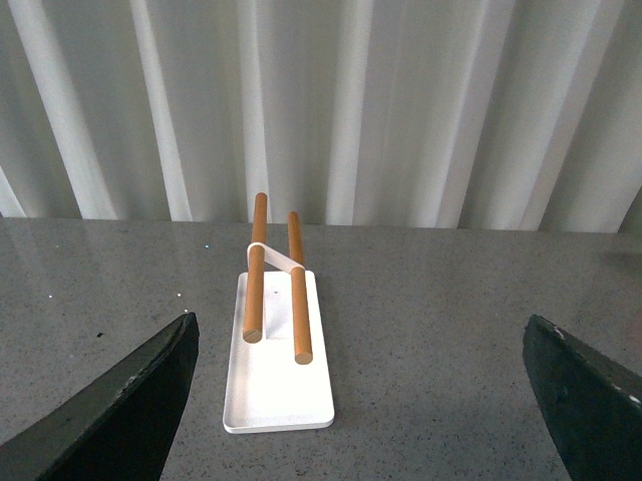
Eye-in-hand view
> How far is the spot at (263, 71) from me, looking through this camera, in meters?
0.572 m.
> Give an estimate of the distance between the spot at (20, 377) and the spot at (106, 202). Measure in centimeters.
35.4 cm.
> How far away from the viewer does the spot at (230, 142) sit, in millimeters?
688 mm.
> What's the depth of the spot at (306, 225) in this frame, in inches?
29.0 in.
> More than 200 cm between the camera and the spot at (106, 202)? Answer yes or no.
No.
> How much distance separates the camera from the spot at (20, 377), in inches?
16.7 in.
